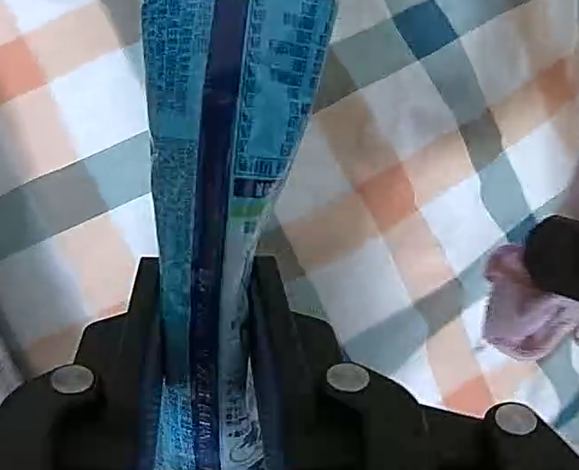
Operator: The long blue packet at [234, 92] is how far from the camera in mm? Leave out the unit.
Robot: 92
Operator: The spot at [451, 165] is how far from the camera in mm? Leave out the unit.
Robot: 302
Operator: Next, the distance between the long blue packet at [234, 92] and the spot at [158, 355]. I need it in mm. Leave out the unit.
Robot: 50
